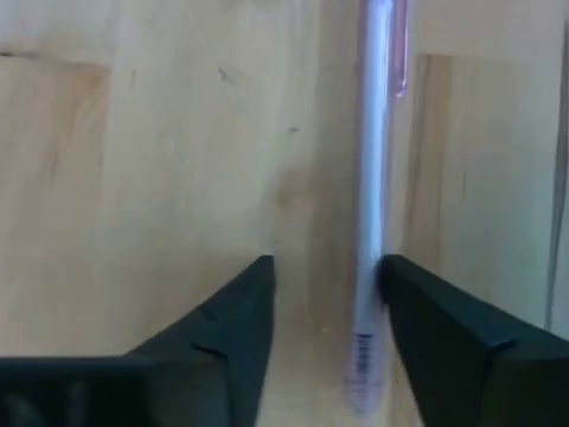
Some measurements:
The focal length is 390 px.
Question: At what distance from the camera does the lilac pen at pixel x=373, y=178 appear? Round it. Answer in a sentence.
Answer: I'd estimate 0.08 m.

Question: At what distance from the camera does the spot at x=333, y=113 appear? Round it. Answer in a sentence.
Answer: I'd estimate 0.09 m.

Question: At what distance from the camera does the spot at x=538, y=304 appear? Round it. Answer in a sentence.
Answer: I'd estimate 0.09 m.

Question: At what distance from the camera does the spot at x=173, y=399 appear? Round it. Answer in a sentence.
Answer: I'd estimate 0.04 m.

